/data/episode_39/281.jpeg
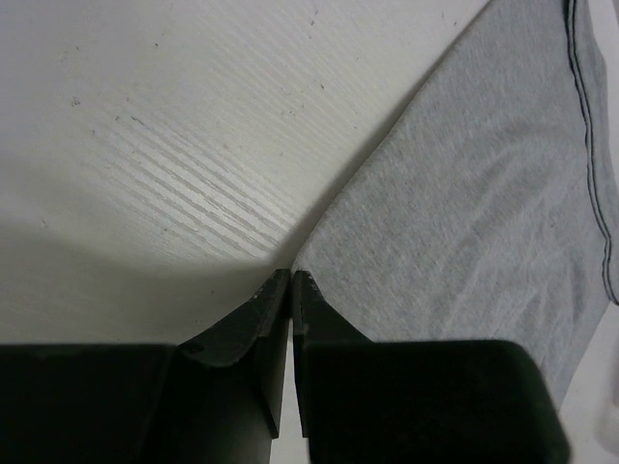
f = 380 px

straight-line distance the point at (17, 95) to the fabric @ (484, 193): 22.7 centimetres
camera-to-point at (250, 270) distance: 14.6 centimetres
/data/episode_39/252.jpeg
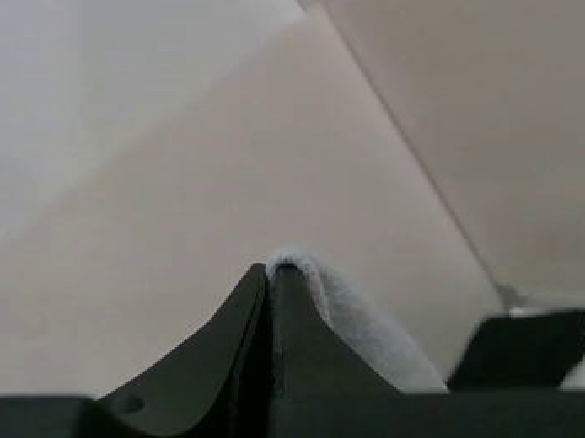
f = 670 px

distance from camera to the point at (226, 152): 84.9 centimetres
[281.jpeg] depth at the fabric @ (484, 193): 22.9 centimetres
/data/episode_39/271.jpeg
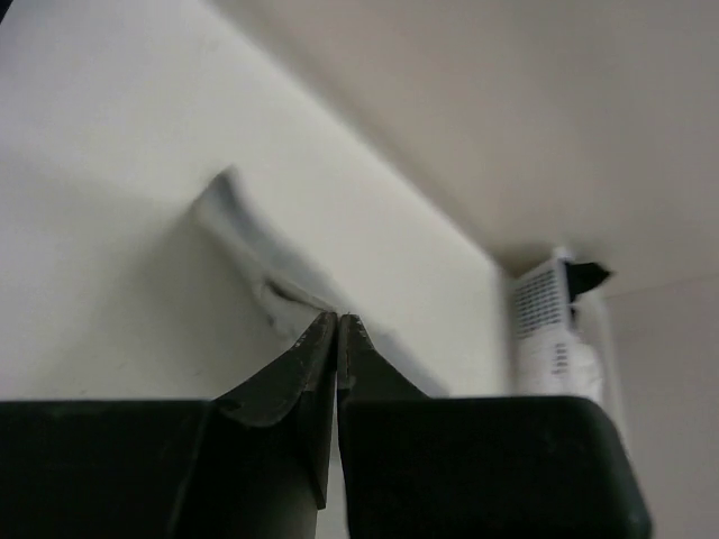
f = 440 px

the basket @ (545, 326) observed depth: 72.4 centimetres
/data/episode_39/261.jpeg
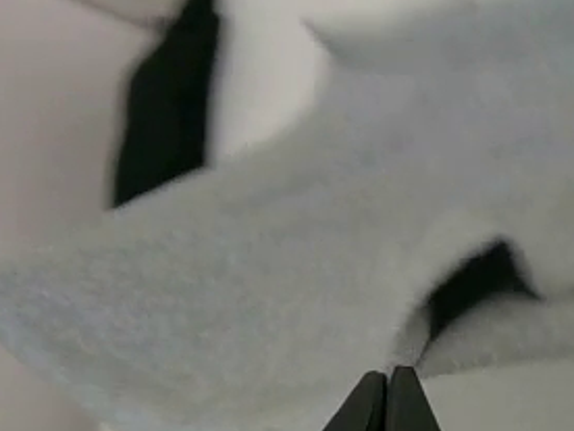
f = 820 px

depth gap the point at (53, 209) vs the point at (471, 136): 46.8 centimetres
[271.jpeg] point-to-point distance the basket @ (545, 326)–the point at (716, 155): 32.5 centimetres
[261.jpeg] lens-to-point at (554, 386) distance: 34.1 centimetres
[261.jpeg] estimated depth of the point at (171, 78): 79.2 centimetres
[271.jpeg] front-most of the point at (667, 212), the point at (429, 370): The point at (429, 370)
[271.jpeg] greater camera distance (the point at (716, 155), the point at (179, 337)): The point at (716, 155)
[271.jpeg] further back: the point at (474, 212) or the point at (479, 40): The point at (474, 212)
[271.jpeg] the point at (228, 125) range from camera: 42.2 centimetres
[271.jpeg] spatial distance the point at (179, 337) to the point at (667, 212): 69.3 centimetres
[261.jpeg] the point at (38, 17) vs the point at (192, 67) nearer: The point at (192, 67)
